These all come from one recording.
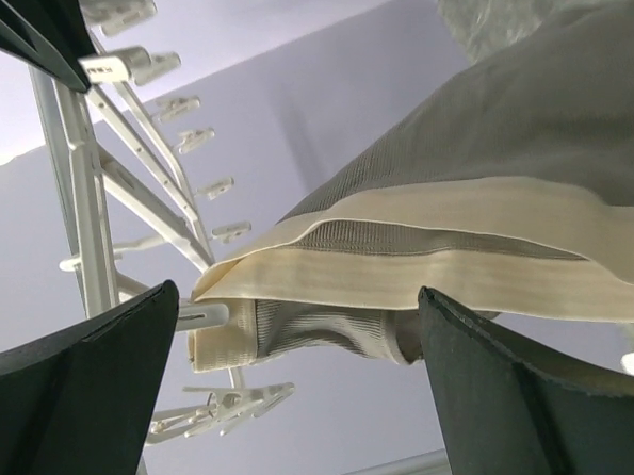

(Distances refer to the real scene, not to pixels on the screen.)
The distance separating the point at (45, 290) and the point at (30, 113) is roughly 32.7 centimetres.
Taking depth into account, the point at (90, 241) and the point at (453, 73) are 66.3 centimetres apart.
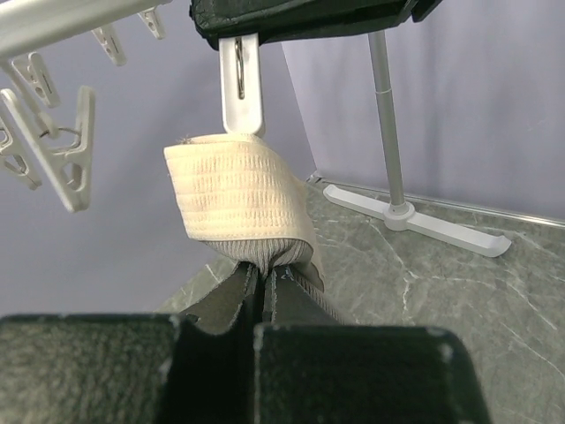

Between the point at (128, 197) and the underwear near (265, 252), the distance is 53.5 centimetres.
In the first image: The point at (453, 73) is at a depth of 71.7 centimetres.
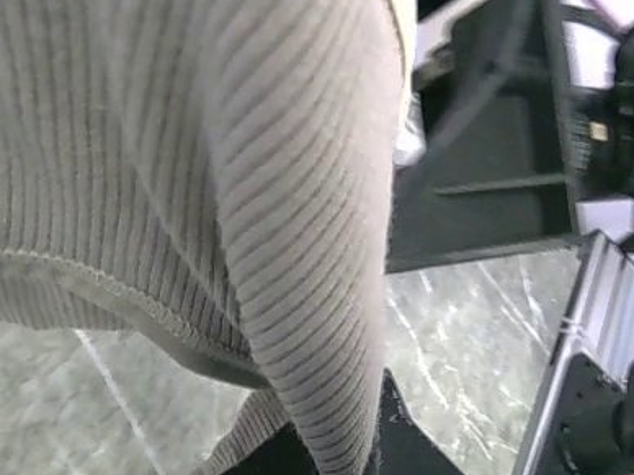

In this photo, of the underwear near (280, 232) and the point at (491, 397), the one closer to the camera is the underwear near (280, 232).
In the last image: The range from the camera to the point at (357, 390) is 8.3 centimetres.
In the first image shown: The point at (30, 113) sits 75.8 centimetres from the camera.
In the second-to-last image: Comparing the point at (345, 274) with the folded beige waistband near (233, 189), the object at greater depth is the point at (345, 274).
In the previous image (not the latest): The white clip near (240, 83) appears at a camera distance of 12.9 centimetres.
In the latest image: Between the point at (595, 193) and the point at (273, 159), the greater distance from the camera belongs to the point at (595, 193).
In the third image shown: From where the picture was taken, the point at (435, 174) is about 20.8 centimetres away.
